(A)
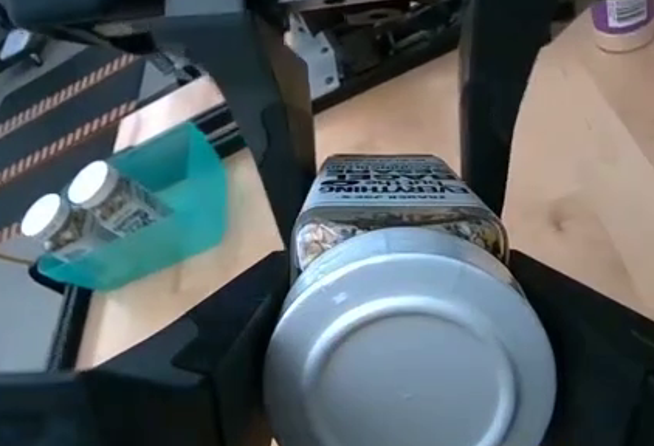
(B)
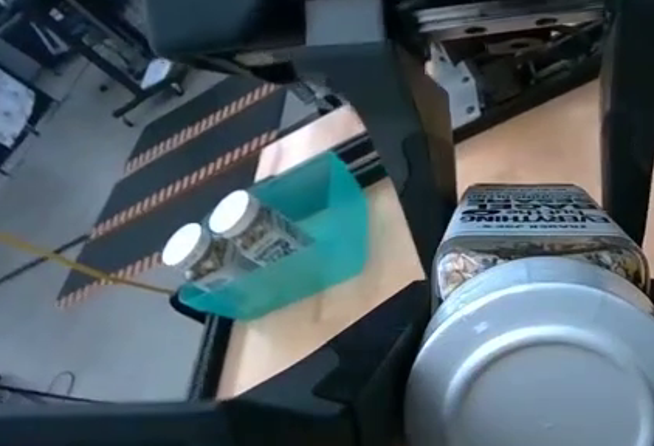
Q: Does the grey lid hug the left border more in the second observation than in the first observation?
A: no
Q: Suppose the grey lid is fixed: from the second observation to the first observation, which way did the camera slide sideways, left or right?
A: right
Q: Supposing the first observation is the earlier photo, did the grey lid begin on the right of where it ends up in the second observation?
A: no
